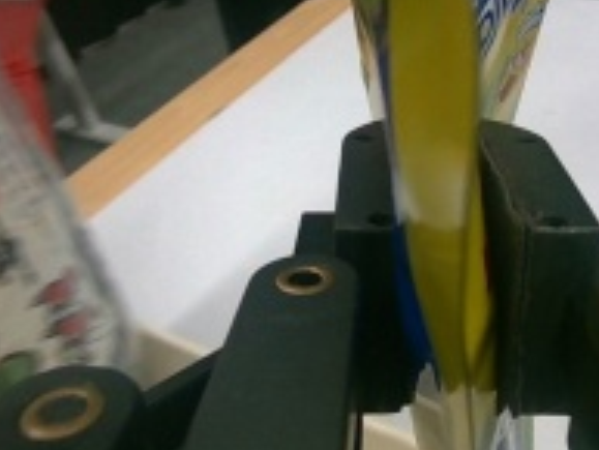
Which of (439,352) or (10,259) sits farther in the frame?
(10,259)

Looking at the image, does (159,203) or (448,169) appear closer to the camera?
(448,169)

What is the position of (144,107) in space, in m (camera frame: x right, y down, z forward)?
(-0.460, -0.360, 2.123)

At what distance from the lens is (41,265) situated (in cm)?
22.1

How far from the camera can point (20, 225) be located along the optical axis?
219 mm

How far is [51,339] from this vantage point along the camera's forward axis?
214 millimetres

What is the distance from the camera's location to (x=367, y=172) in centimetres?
10.1

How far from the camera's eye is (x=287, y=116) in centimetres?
52.8

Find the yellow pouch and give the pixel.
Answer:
[470,23]

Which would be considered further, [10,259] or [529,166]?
[10,259]

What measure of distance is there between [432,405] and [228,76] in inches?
22.98

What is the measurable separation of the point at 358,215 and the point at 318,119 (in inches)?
17.03

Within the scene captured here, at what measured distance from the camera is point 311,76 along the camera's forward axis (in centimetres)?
57.6

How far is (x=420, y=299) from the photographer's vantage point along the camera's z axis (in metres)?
0.083

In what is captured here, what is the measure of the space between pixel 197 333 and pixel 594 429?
311 mm

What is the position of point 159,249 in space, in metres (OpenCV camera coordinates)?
(-0.085, 0.015, 0.437)

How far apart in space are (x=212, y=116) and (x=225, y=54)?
69.94 inches

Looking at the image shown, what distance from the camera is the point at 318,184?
45.2 cm
